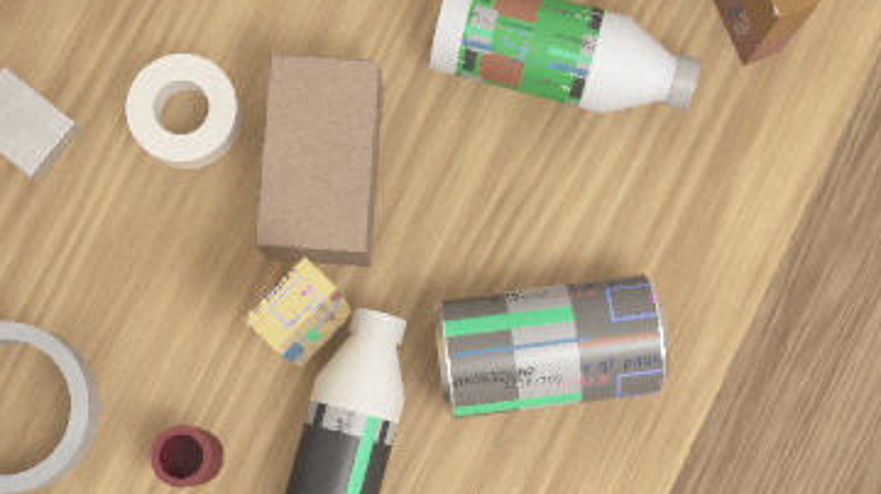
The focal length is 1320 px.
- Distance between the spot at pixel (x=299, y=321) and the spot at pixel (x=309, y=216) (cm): 8.7cm
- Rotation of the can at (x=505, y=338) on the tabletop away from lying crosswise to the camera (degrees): 7 degrees
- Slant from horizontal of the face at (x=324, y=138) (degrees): 0 degrees
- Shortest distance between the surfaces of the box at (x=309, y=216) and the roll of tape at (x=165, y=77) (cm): 2.3cm
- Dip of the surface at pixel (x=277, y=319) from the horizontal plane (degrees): 0 degrees
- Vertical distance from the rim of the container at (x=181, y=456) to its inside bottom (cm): 3.9cm
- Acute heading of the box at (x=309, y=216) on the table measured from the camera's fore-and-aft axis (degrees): 6 degrees
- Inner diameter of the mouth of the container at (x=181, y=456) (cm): 2.4cm
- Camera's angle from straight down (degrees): 9 degrees
